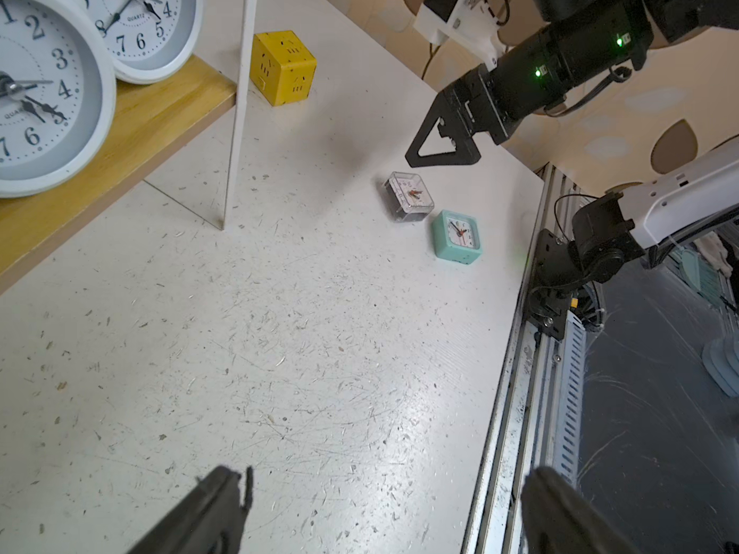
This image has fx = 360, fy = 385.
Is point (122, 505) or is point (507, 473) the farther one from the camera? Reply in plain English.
Point (507, 473) is farther.
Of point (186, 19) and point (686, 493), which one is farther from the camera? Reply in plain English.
Point (686, 493), by depth.
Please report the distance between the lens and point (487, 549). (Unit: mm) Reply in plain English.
334 millimeters.
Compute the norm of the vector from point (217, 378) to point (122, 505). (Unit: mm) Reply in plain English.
roughly 100 millimeters
